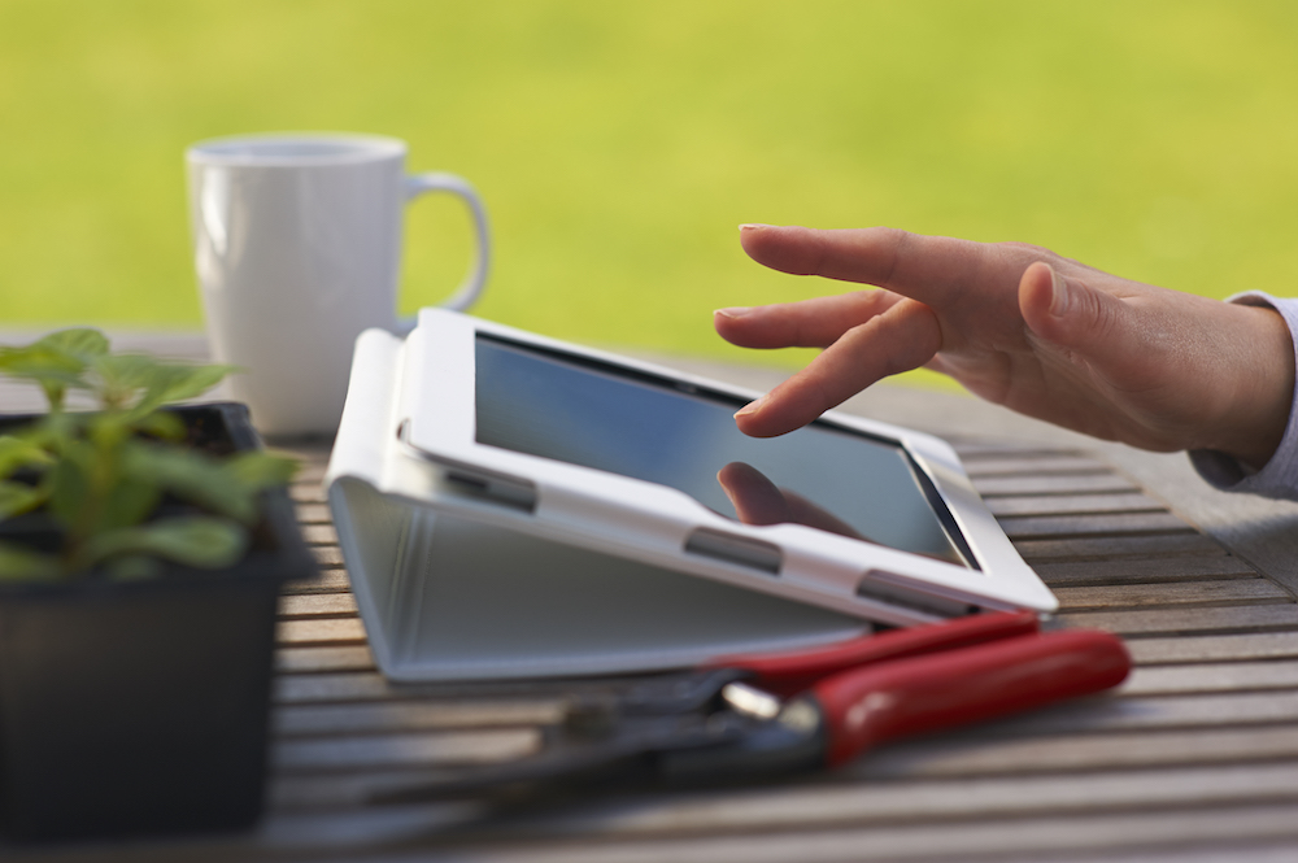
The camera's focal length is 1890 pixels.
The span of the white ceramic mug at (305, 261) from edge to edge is 11cm.
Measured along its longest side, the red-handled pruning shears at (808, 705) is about 18cm.
